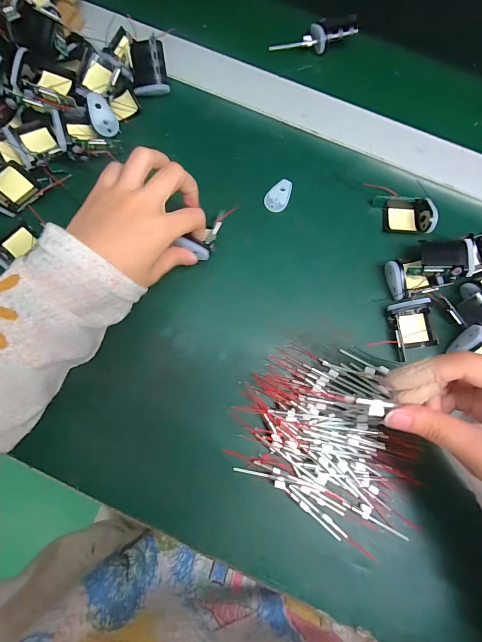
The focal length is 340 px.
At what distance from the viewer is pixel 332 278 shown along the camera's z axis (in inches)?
12.92

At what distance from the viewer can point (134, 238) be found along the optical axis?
0.761ft

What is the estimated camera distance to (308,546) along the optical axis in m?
0.274

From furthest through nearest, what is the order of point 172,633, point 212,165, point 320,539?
point 212,165 > point 320,539 > point 172,633

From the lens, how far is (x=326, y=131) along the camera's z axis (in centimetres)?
34.7

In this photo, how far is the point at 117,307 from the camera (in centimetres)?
25.2

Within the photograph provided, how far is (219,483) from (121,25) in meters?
0.456

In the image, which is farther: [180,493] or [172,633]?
[180,493]

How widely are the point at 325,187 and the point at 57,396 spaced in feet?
1.045

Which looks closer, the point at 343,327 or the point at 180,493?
the point at 180,493

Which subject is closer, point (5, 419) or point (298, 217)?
point (5, 419)

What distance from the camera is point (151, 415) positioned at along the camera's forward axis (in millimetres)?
297

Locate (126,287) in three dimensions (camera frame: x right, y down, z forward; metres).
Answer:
(-0.081, -0.023, 0.238)

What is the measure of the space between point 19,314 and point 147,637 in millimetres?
212

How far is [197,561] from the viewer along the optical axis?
0.289m

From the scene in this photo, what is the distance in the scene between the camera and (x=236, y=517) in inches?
10.92

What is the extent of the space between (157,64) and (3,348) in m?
0.305

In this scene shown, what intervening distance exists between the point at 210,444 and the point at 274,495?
2.63 inches

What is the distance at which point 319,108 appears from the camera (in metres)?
0.351

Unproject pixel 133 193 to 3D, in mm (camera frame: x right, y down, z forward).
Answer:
(-76, -91, 239)

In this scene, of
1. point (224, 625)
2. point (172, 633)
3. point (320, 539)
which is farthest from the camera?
point (320, 539)

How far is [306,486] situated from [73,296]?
0.758 ft

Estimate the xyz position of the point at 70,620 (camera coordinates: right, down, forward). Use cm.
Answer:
(-10.3, 18.0, 20.3)
